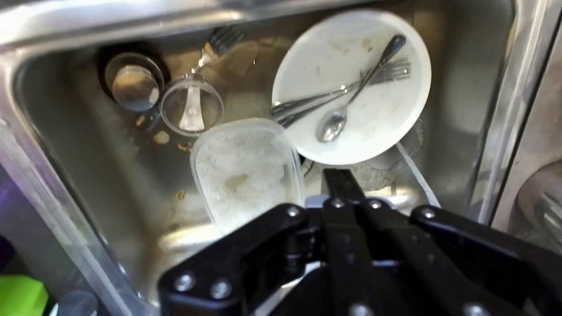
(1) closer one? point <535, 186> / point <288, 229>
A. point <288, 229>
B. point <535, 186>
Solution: A
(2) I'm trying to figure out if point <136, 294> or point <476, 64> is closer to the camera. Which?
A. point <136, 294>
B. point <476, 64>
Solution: B
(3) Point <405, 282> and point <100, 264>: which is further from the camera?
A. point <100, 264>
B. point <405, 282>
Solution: A
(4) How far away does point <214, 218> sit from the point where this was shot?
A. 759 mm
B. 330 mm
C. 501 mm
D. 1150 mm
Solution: C
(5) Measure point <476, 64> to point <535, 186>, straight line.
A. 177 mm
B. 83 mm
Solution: A
